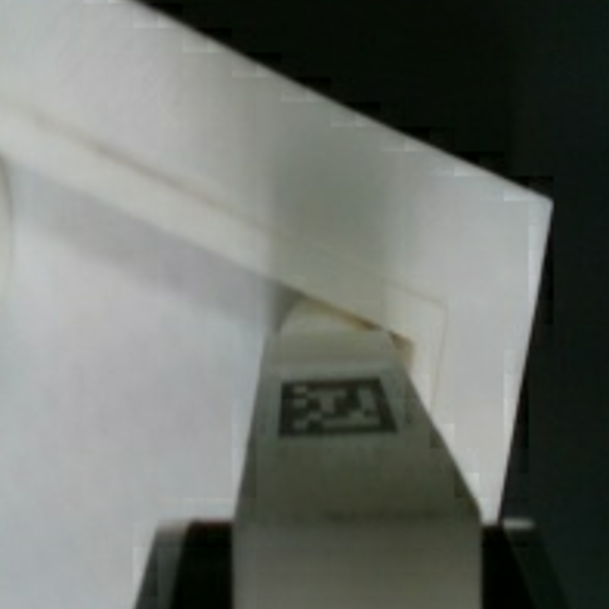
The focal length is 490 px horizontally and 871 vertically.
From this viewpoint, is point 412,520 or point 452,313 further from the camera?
point 452,313

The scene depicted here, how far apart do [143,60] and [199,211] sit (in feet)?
0.079

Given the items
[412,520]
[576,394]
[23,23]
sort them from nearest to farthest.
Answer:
1. [412,520]
2. [23,23]
3. [576,394]

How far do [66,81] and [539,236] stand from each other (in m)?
0.119

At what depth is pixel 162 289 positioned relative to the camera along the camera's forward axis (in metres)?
0.151

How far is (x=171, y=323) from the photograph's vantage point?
0.152m

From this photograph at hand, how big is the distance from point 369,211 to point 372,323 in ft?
0.053

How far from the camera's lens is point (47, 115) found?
12.2cm

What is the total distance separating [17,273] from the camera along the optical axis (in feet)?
0.499

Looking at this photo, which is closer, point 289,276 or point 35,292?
point 289,276

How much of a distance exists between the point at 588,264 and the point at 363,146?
76 millimetres

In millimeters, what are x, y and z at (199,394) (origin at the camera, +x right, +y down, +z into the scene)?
(-33, 16, 154)

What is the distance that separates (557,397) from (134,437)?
13.3 centimetres

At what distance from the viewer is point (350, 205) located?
0.121m

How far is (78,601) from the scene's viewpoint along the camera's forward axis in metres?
0.164

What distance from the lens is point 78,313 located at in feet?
0.502

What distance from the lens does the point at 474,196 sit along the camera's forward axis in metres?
0.120

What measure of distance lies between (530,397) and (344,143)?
0.078 m

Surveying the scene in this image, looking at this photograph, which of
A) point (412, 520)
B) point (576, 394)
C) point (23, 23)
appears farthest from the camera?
point (576, 394)

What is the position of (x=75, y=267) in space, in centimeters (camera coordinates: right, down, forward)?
(-7.0, -0.6, 15.1)

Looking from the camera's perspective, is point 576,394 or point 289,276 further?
point 576,394

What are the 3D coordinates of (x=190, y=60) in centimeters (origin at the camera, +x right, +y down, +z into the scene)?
(-2.8, -3.3, 11.8)

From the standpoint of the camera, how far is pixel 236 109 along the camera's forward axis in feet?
0.391
